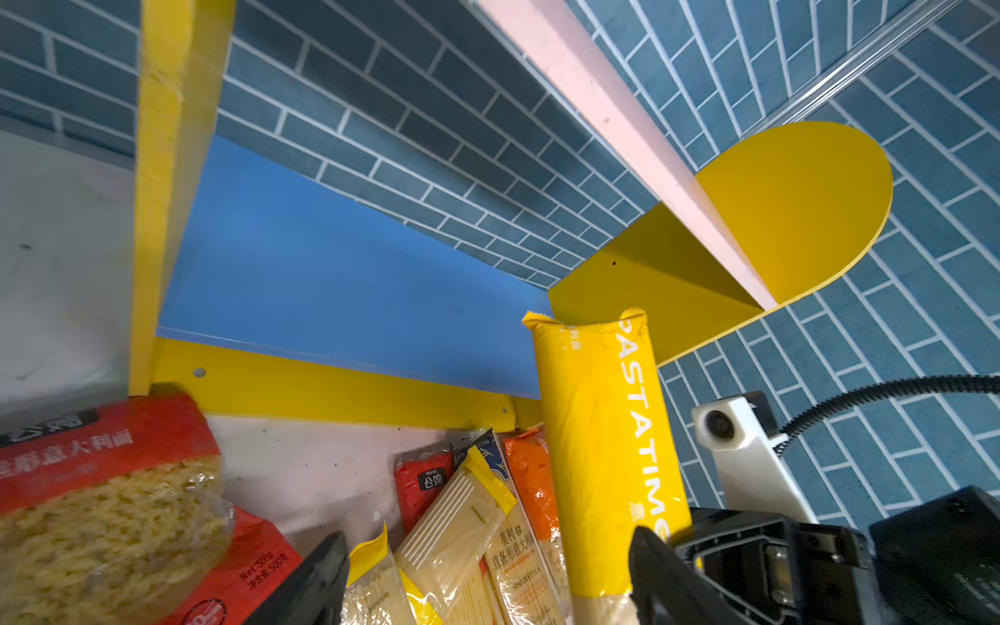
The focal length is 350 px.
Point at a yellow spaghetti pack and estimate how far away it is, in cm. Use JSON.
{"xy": [616, 470], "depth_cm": 19.4}
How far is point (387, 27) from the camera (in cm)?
37.5
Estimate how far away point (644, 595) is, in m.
0.083
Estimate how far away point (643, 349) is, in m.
0.226
